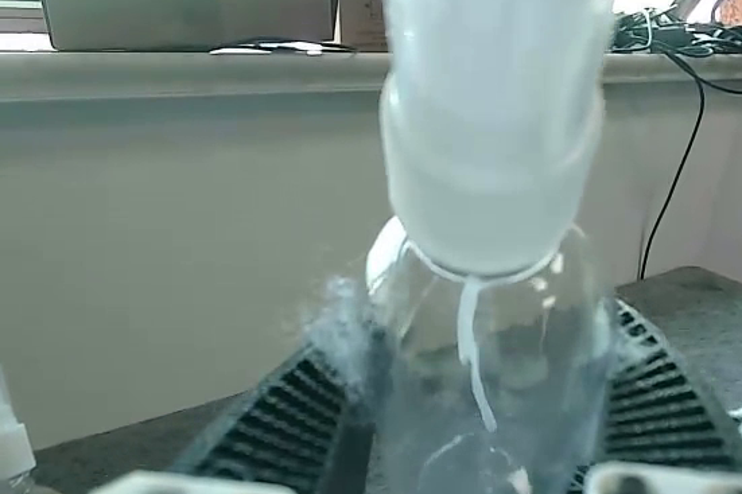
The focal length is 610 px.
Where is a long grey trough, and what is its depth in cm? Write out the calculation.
Pixel: (182, 6)
Endpoints: (42, 6), (337, 6)
Span in pixels = 337 - 42 = 295 px
Actual span ≈ 20.2 cm
Depth = focal length · actual span / span in pixels = 610 · 20.2 / 295 = 41.8 cm
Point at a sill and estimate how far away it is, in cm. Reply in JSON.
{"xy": [204, 69], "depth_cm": 44.6}
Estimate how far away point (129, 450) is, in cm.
35.8
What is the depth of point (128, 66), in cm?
42.0
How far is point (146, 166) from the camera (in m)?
0.44
